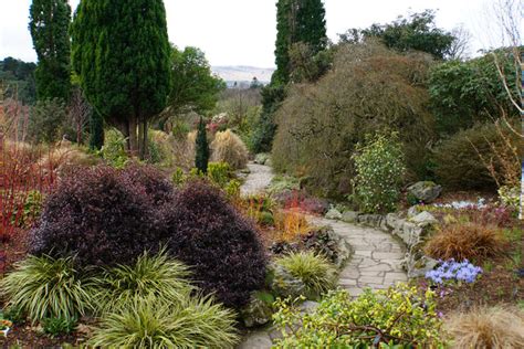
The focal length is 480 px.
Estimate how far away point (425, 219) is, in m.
6.760
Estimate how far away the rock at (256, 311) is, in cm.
424.6
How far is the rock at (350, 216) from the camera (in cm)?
929.3
